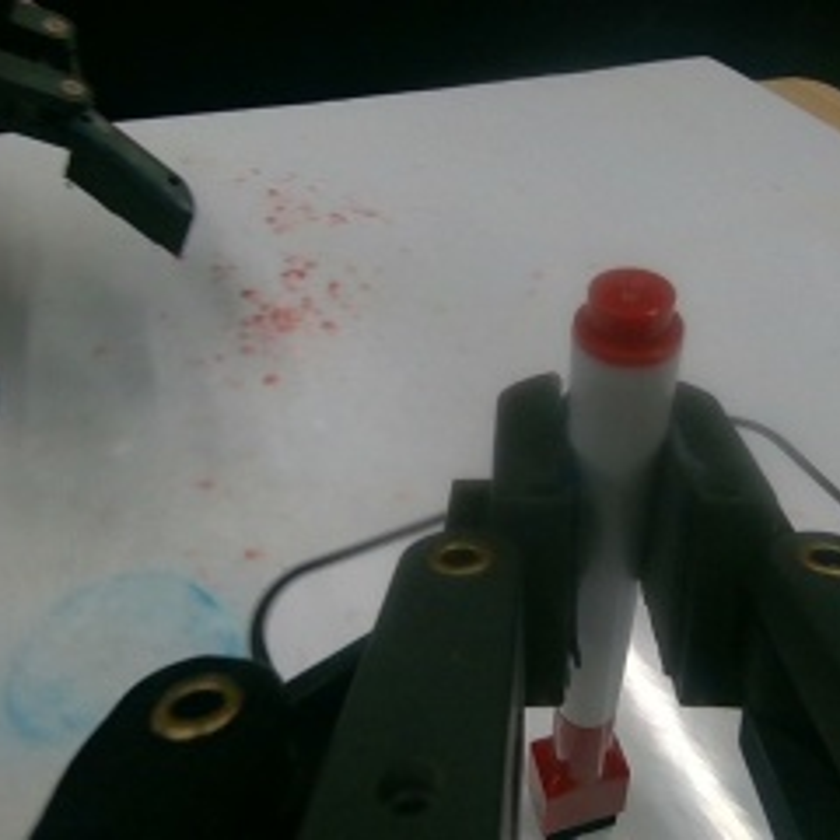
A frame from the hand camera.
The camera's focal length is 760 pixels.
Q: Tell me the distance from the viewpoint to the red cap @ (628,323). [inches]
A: Approx. 3.0 in
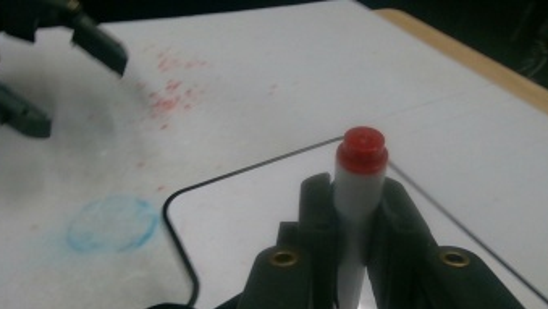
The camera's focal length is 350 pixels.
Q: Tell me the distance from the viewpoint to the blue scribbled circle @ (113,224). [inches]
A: Approx. 8.1 in
